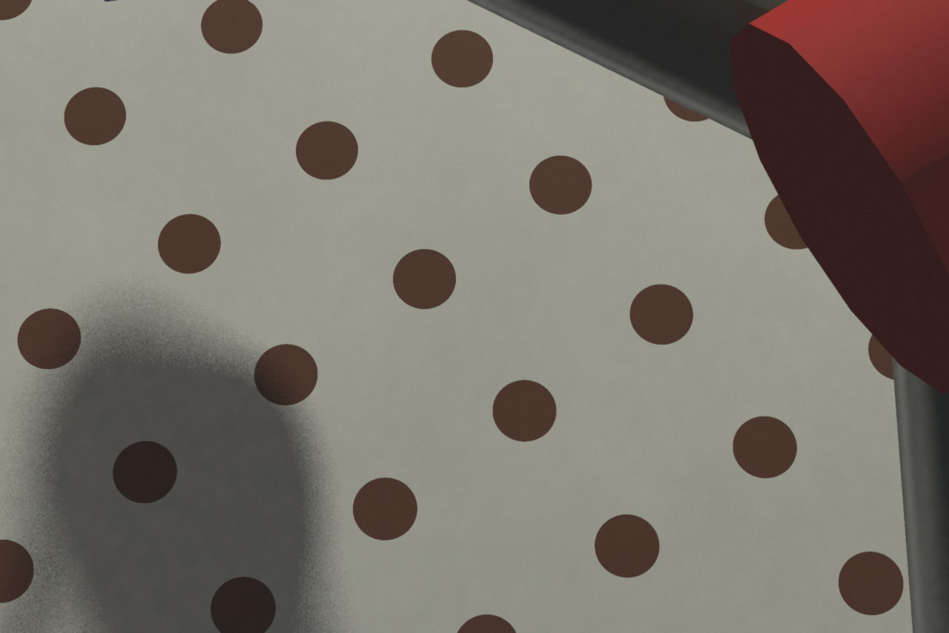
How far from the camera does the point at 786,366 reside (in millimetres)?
1054

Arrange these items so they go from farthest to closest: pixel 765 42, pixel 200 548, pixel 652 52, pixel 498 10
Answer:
1. pixel 200 548
2. pixel 498 10
3. pixel 652 52
4. pixel 765 42

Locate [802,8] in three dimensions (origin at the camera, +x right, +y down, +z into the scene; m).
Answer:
(0.044, -0.041, 0.436)

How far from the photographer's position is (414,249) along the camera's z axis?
3.499 feet

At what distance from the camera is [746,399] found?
3.447ft

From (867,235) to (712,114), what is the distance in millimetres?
64

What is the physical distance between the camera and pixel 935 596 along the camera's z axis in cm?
55.9

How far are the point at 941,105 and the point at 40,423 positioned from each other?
26.17 inches

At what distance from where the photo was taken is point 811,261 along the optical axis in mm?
1064

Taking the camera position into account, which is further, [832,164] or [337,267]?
[337,267]

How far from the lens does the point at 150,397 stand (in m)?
1.052

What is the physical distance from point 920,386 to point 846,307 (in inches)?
22.30

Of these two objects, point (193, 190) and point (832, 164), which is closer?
point (832, 164)

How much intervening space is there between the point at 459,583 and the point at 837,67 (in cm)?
62.4

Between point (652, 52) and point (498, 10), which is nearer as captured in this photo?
point (652, 52)

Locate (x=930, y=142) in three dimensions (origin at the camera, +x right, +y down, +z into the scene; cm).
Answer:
(5.9, -2.2, 41.7)

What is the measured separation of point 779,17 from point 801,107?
1.2cm

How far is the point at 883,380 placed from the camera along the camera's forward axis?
1052mm

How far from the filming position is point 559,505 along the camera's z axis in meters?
1.041

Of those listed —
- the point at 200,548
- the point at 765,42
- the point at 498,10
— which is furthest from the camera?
the point at 200,548

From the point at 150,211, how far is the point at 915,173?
2.214 ft

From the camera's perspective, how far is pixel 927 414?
19.76 inches

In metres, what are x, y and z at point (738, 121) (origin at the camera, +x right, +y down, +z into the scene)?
(0.040, -0.029, 0.490)
